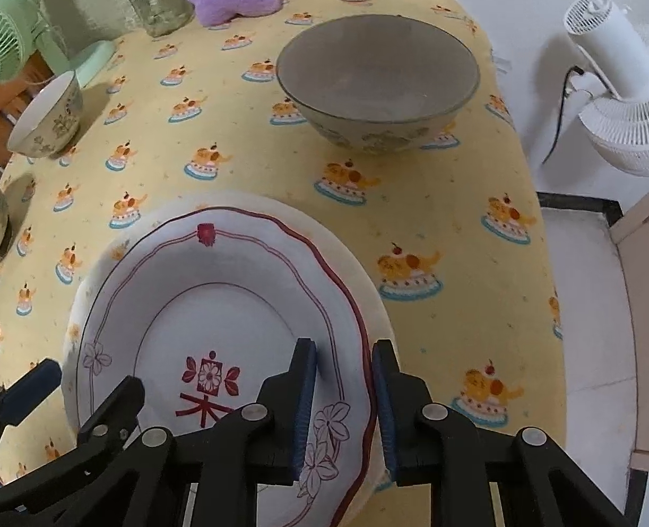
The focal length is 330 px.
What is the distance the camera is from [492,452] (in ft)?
0.200

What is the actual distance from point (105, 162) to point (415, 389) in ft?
1.118

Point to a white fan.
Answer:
(635, 95)

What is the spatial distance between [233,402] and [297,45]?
21.9 centimetres

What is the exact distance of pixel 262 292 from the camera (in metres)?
0.143

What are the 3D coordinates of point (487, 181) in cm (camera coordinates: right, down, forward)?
(11.5, -5.9, 20.7)

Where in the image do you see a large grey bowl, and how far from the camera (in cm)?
[375,79], 21.4 cm

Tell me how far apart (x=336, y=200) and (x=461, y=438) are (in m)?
0.173

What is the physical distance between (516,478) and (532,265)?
16.2 centimetres

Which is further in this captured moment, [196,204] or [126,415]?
[196,204]

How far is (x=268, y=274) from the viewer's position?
0.141 meters

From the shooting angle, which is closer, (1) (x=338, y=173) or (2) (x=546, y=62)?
(1) (x=338, y=173)

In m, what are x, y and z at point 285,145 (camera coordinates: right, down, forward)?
(-0.030, -0.090, 0.238)

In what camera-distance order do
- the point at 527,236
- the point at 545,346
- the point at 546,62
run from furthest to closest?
1. the point at 546,62
2. the point at 527,236
3. the point at 545,346

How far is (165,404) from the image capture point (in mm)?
143

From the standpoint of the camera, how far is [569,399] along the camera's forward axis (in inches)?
28.22

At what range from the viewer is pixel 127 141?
0.902 ft

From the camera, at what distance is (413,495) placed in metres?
0.144

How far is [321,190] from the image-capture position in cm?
21.9
